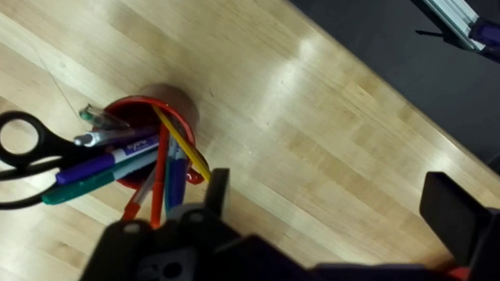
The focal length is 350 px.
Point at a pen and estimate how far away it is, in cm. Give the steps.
Location: (103, 162)
Endpoints: (57, 180), (157, 141)
Span in the image = √((157 − 57)² + (180 − 141)²) = 107 px
Real span ≈ 9.1 cm
Depth = focal length × real span / span in the image = 350 × 9.1 / 107 = 29.8 cm
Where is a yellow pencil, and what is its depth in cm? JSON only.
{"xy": [191, 152], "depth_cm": 30.7}
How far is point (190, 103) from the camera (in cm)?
37.7
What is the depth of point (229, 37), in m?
0.359
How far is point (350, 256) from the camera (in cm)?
46.5
